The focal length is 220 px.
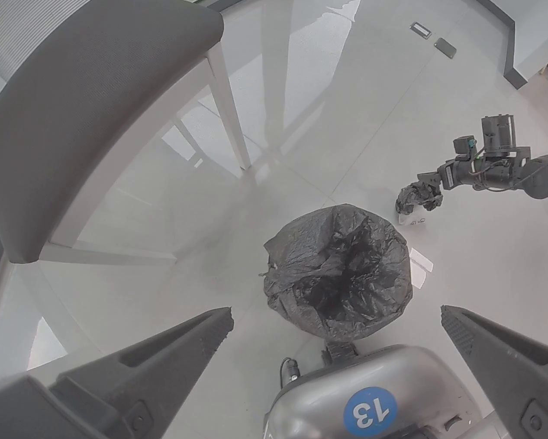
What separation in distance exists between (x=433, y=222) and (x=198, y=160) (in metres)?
0.752

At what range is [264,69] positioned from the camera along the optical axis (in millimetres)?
710

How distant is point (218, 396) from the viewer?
53.5 cm

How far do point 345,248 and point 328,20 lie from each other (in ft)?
3.377

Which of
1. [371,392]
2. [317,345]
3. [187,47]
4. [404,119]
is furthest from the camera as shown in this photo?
[404,119]

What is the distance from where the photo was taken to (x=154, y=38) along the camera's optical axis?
8.01 inches

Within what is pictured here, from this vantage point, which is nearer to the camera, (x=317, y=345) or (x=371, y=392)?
(x=371, y=392)

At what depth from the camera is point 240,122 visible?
2.218ft

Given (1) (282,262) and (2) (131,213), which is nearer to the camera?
(1) (282,262)

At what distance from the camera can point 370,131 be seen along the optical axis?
2.160ft

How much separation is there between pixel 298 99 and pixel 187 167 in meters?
0.414

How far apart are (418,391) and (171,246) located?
0.662 metres

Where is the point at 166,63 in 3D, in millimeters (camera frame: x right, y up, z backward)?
(-126, 163, -208)

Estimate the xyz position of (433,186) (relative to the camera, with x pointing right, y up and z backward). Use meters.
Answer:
(0.386, 0.078, -0.451)

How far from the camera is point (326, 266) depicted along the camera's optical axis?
34.7 centimetres

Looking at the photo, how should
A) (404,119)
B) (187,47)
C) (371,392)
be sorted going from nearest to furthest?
(187,47) → (371,392) → (404,119)

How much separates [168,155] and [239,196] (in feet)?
0.861

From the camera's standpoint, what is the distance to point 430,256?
1.902ft

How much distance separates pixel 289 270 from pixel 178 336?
277 mm

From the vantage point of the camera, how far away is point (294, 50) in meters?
0.728

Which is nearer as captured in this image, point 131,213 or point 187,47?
point 187,47

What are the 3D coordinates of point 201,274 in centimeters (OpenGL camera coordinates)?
(-19.5, -14.6, -59.4)

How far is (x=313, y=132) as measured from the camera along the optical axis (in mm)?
660
